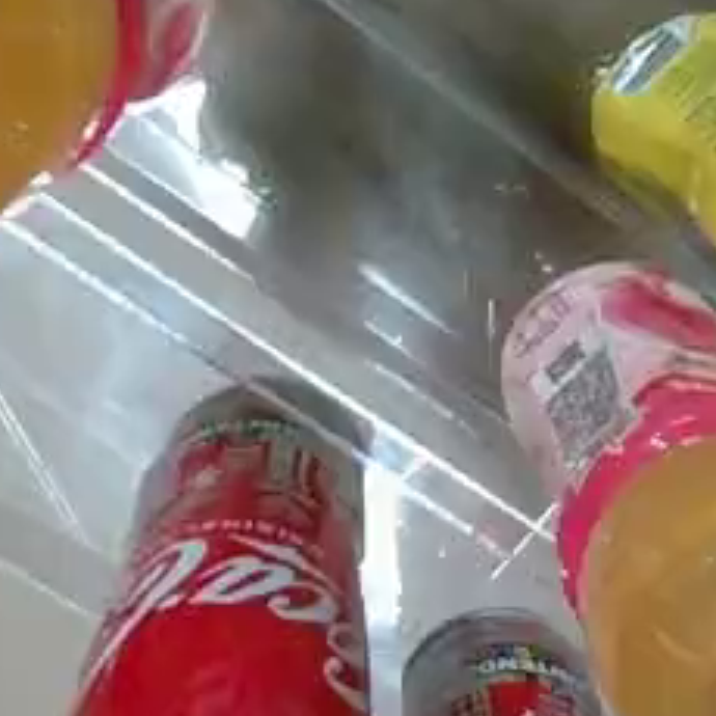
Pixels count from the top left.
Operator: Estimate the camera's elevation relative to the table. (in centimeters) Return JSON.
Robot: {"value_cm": 43.6}
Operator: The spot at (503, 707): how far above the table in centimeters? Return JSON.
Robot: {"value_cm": 19.7}
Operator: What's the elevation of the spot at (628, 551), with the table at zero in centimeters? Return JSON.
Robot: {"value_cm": 23.1}
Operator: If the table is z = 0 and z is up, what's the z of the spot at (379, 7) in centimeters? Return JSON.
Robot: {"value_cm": 0.0}
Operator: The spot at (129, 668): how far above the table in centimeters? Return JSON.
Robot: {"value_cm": 27.0}
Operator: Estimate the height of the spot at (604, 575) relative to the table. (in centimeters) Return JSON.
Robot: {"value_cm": 23.0}
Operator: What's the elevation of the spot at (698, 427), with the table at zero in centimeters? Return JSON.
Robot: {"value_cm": 20.7}
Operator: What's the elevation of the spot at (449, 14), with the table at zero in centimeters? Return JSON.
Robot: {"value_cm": 0.0}
